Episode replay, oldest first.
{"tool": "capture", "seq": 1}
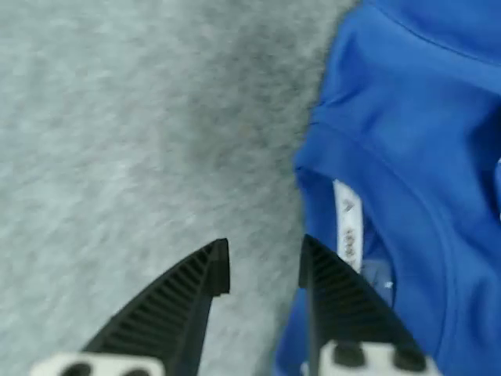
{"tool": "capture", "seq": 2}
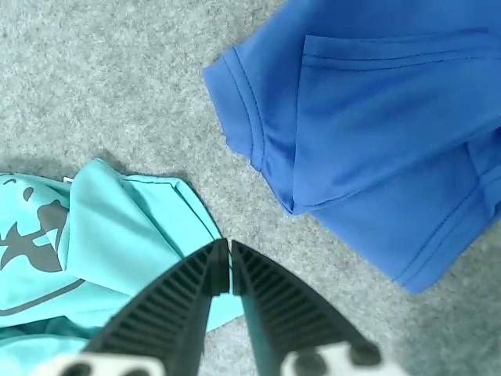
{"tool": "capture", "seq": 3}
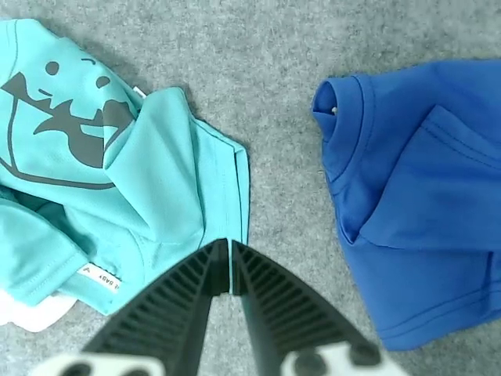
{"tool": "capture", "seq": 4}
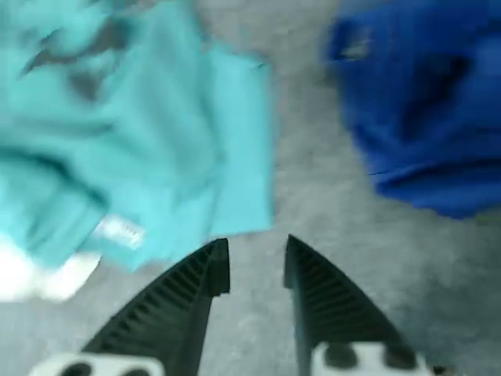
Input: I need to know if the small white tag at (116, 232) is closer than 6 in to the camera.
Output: no
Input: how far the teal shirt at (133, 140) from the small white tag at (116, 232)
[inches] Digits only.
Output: 3
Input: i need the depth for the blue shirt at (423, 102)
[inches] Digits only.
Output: 8
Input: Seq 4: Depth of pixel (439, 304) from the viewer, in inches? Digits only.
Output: 9
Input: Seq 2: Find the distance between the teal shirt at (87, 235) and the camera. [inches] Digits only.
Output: 9
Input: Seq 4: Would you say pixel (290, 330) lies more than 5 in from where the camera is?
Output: yes
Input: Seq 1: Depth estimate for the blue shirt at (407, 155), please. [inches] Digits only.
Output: 6
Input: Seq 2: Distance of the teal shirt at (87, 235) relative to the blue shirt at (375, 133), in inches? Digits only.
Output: 8
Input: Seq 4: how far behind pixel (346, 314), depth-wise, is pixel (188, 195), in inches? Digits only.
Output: 6
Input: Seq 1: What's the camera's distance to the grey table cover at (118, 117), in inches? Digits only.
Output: 7
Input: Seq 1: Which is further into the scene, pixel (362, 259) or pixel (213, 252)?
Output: pixel (362, 259)
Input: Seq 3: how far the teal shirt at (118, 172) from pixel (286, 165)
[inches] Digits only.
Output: 5
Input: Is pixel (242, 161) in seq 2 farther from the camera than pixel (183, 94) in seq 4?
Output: yes
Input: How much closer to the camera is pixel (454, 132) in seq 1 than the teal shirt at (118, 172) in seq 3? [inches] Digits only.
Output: 3
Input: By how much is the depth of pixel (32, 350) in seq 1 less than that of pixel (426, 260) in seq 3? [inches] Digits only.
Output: 2
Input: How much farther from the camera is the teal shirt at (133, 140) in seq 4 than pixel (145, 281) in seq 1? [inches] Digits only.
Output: 1
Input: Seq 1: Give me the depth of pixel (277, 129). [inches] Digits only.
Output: 7
